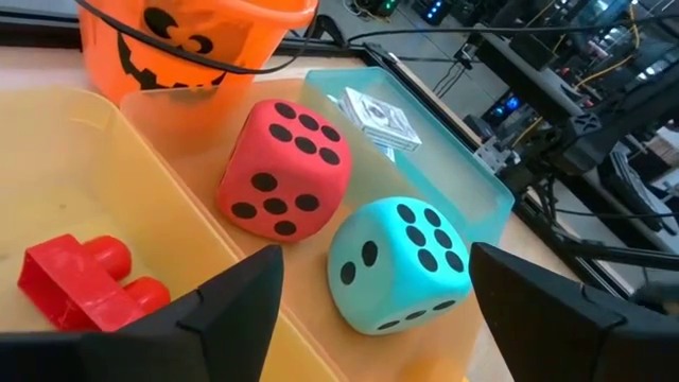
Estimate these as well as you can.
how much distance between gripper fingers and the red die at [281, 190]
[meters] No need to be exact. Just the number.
0.13
